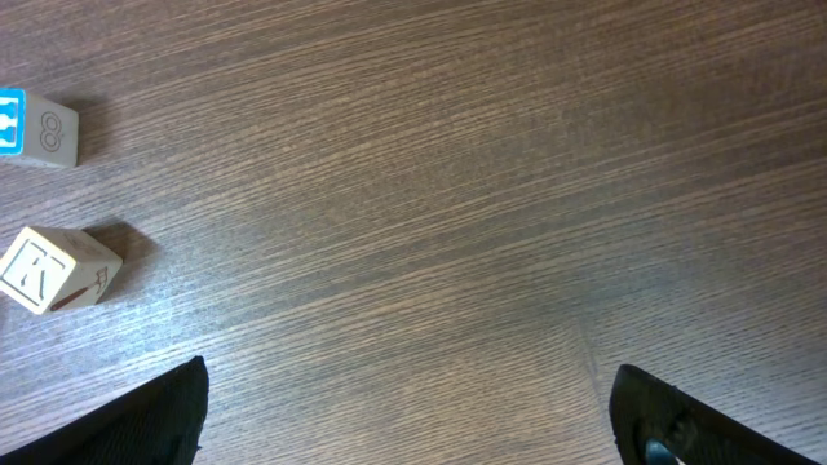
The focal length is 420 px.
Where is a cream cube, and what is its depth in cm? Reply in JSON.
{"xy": [58, 265], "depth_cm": 18.5}
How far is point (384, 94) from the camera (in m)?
0.219
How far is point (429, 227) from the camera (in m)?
0.214
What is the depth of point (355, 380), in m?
0.209
